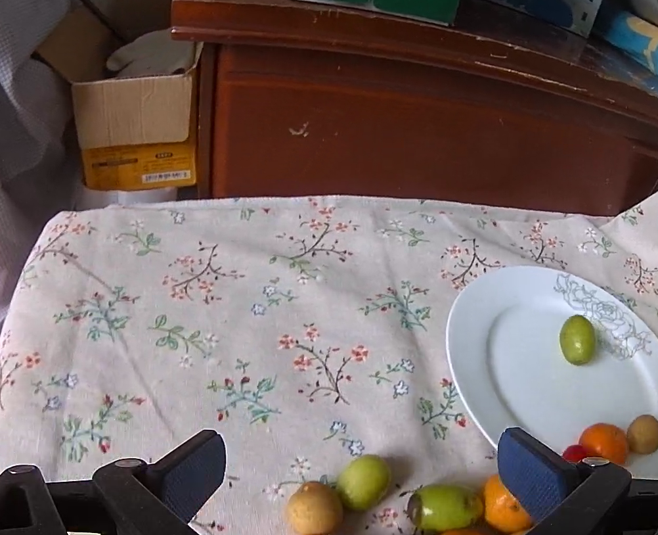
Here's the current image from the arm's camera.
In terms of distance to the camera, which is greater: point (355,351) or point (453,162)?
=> point (453,162)
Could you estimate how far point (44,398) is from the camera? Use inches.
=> 9.3
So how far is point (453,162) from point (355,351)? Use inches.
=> 7.4
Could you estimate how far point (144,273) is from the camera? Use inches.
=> 12.7
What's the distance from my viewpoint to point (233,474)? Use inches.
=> 9.0
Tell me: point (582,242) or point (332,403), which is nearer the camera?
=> point (332,403)
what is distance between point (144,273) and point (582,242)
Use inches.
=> 15.1
